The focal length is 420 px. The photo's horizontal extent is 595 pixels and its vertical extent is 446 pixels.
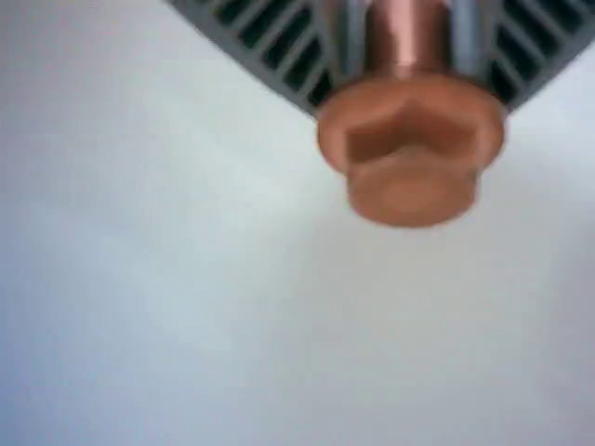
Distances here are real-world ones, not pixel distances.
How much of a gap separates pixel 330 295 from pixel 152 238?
73 millimetres

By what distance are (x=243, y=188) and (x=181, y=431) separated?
11.5 centimetres

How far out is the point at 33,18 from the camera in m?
0.130

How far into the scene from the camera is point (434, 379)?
190 mm

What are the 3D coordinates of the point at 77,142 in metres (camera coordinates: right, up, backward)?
(-0.075, 0.027, -0.144)

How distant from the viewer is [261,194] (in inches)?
6.11

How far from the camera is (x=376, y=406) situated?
0.192 m

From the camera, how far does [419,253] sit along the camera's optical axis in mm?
168

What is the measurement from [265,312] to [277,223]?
39 millimetres

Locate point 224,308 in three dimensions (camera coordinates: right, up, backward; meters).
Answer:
(-0.029, -0.035, -0.170)

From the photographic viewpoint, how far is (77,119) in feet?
0.465

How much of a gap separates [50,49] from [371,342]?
0.160 metres

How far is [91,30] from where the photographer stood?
0.436ft

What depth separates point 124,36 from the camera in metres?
0.135

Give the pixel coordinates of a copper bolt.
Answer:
(409, 153)
